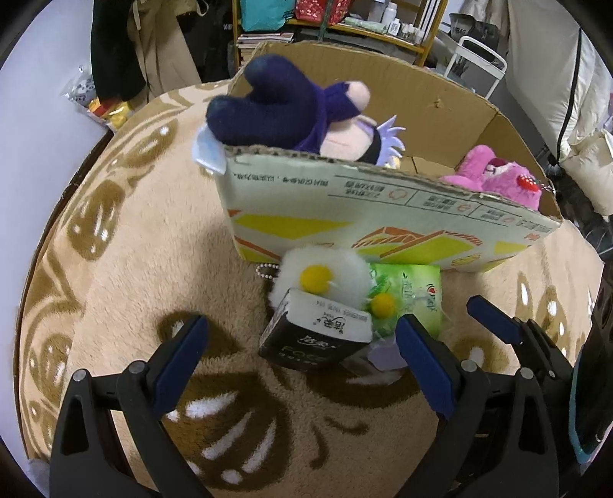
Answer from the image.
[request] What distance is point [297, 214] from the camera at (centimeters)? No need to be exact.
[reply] 11 cm.
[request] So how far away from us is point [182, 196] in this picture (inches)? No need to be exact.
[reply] 8 in.
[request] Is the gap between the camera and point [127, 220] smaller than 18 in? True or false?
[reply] True.
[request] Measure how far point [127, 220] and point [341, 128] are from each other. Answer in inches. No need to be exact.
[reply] 8 in.
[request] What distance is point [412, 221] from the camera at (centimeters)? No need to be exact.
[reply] 11 cm.
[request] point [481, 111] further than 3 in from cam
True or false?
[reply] True.
